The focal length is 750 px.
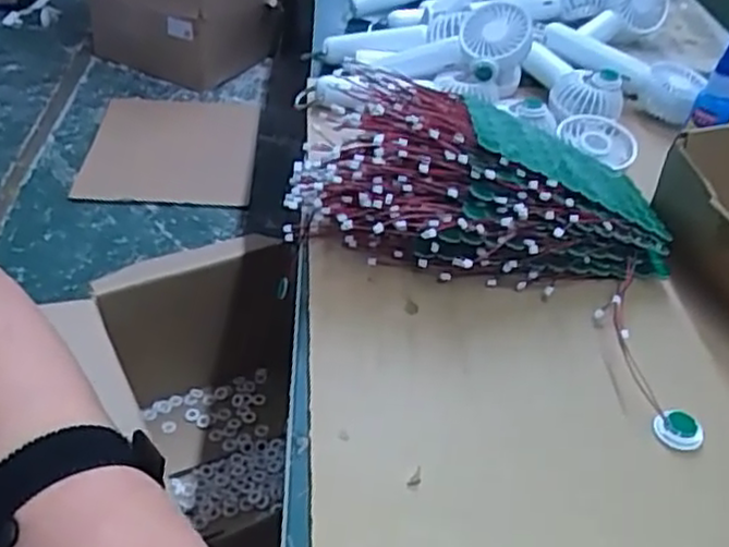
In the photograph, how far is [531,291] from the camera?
45.7cm

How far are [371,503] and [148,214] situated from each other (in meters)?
1.451

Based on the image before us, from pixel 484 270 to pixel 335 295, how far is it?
0.092 meters

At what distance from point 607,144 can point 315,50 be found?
0.271 meters

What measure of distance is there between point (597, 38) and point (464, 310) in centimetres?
38.1

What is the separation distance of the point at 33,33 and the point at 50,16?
0.483 feet

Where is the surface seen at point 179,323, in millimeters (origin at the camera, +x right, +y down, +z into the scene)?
(-314, 84, 1266)

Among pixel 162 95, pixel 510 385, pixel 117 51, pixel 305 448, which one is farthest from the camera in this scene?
pixel 117 51

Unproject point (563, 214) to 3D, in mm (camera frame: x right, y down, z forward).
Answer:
(115, -34, 438)

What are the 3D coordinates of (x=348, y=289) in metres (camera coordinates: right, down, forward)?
(-0.010, 0.009, 0.448)

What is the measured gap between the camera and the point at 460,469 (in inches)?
13.97

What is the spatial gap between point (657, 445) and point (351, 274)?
0.635 feet

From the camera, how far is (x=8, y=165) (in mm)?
1756

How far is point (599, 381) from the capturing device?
0.409 metres

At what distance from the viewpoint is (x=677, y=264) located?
47.4cm

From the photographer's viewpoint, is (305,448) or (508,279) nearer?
(305,448)

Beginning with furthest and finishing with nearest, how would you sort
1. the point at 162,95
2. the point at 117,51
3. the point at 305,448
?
1. the point at 117,51
2. the point at 162,95
3. the point at 305,448

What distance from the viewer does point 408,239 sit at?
1.496 ft

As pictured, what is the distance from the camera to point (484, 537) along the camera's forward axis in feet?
1.076

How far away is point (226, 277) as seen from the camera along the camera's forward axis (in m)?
1.199

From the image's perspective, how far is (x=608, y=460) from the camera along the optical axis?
0.369 m

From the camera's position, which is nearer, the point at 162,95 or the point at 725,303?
the point at 725,303

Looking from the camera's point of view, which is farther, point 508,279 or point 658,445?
point 508,279
